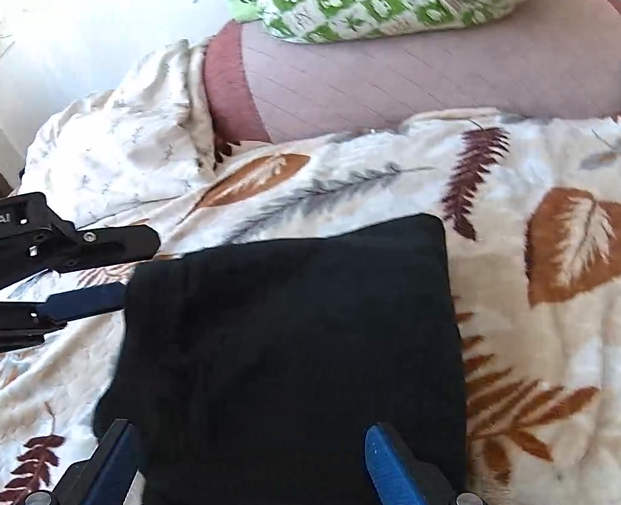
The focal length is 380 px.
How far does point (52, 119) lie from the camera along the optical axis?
600mm

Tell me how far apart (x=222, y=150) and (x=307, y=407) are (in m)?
0.471

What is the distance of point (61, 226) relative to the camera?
4.76 inches

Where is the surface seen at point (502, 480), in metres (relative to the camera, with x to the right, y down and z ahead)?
(0.087, 0.090, 0.123)

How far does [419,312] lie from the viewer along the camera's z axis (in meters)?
0.176

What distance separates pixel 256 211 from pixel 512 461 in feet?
1.076

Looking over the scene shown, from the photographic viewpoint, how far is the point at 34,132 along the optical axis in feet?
2.993

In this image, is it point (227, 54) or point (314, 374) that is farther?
point (227, 54)

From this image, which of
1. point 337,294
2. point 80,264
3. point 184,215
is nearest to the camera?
point 80,264

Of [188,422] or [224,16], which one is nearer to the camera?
[188,422]

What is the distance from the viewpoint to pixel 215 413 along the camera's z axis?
166 millimetres

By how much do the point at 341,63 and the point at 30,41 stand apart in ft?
2.916

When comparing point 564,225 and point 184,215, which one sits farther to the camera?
point 184,215

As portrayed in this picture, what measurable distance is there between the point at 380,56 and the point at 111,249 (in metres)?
0.444

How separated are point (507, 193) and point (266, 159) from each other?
0.309 metres

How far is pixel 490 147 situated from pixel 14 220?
1.378ft

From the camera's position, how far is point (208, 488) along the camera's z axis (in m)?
0.139

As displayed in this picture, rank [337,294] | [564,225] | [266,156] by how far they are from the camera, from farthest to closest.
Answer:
[266,156] → [564,225] → [337,294]

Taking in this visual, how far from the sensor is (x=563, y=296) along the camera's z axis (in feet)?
0.685

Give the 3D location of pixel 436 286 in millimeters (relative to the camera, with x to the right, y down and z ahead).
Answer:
(65, 15, 186)

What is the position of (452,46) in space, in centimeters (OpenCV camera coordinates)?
(19.6, -28.1, 42.3)

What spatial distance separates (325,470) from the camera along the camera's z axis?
136mm

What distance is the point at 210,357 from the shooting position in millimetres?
188
